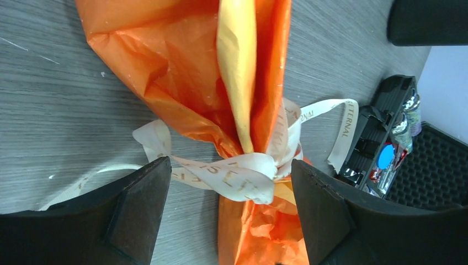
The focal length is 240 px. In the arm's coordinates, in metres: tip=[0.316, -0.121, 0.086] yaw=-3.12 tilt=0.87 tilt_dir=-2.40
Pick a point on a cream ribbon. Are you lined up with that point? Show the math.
Cream ribbon: at (241, 176)
Where the gripper would land if it went straight down: (173, 133)
Offset right in the picture ≈ 0.007 m
Offset up in the picture ≈ -0.012 m
Picture right, in the arm's axes = (cos(yaw), sin(yaw)) = (cos(-3.12), sin(-3.12)) = (-1.000, -0.022)
Picture up, in the arm's axes = (-sin(yaw), cos(yaw)) = (0.022, -1.000)
Move = offset right * picture right + offset up * picture up = 0.007 * (-1.000, -0.022) + (-0.012) * (0.022, -1.000) = (-0.007, 0.012) m
New position = tip + move = (0.316, -0.121) + (-0.007, 0.012) = (0.309, -0.109) m
Distance to move = sqrt((-0.007)^2 + 0.012^2) = 0.014 m
Lined up (within 0.02 m)? 0.014 < 0.02, so yes
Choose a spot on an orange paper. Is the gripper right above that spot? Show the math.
Orange paper: at (152, 37)
Where the gripper would land if it went straight down: (173, 133)
Offset right in the picture ≈ -0.023 m
Offset up in the picture ≈ 0.074 m
Picture right, in the arm's axes = (cos(yaw), sin(yaw)) = (cos(-3.12), sin(-3.12)) = (-1.000, -0.022)
Picture up, in the arm's axes = (-sin(yaw), cos(yaw)) = (0.022, -1.000)
Move = offset right * picture right + offset up * picture up = -0.023 * (-1.000, -0.022) + 0.074 * (0.022, -1.000) = (0.025, -0.073) m
New position = tip + move = (0.316, -0.121) + (0.025, -0.073) = (0.341, -0.194) m
Distance to move = sqrt(0.025^2 + (-0.073)^2) = 0.077 m
Lined up (within 0.02 m)? 0.077 >= 0.02, so no
